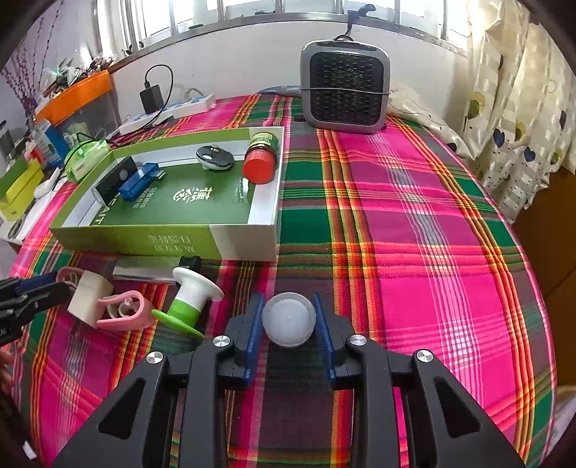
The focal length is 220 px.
range to the spot at x=198, y=278 = 10.7 cm
nearer of the spot at x=301, y=139 and the spot at x=331, y=214 = the spot at x=331, y=214
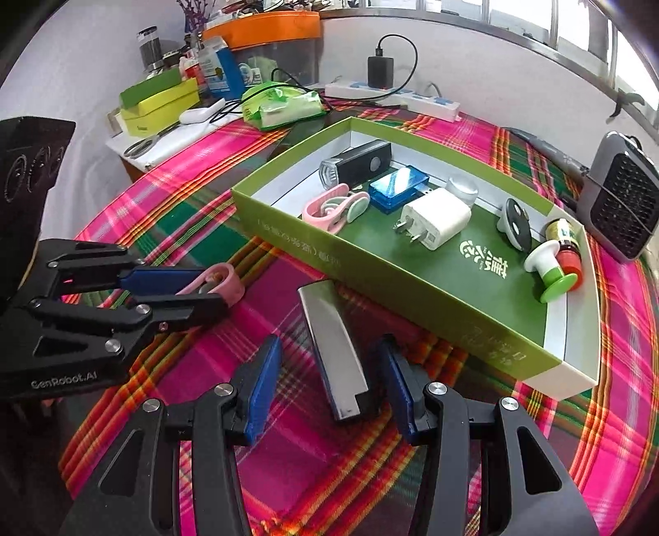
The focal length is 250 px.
range to the spot at x=349, y=176 = 17.7 cm
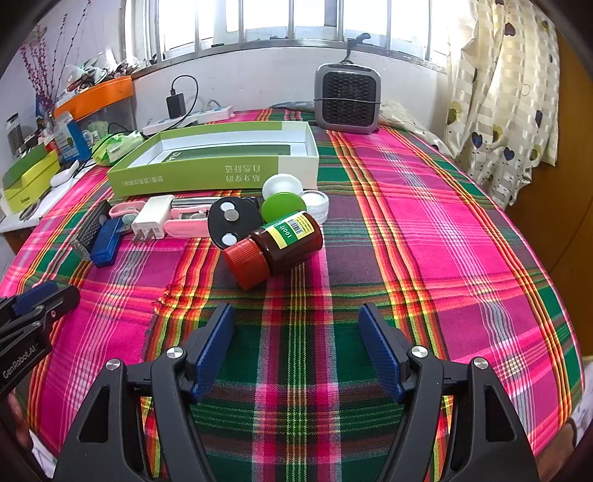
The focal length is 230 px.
range to the spot at x=199, y=151 = 29.2 cm
